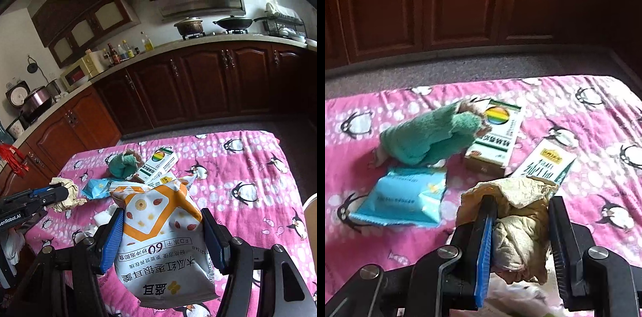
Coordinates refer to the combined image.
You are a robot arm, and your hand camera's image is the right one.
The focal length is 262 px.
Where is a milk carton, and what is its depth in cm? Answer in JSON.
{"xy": [546, 162], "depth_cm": 29.7}
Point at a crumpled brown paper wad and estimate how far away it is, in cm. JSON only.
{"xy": [515, 226], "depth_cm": 10.7}
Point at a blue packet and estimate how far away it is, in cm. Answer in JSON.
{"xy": [404, 197], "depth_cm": 20.6}
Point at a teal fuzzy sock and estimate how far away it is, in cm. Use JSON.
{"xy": [428, 139], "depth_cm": 27.2}
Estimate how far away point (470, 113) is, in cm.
28.4
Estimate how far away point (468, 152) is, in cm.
30.2
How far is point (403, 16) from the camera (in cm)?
102.7
